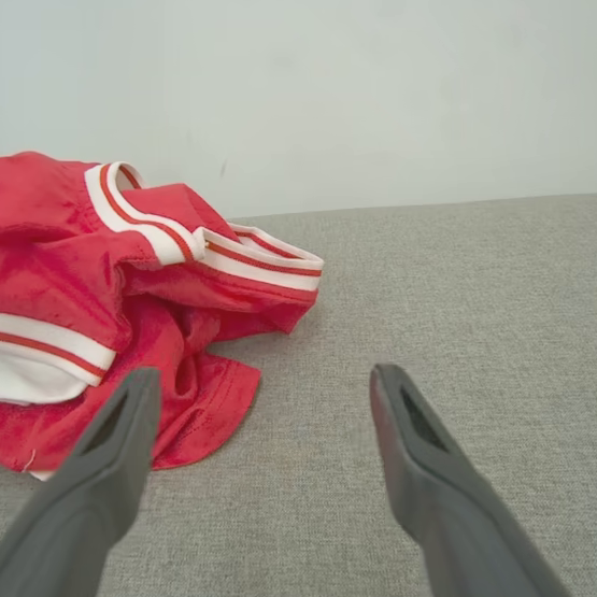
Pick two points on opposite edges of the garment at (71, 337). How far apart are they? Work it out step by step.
Physical span ≈ 14.7 cm
Endpoints: (31, 472), (124, 165)
Apparent span = √((124 - 31)² + (472 - 165)²) = 321 px
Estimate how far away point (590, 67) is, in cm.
51.6
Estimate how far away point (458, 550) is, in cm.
7.1
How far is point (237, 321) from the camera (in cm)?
28.2
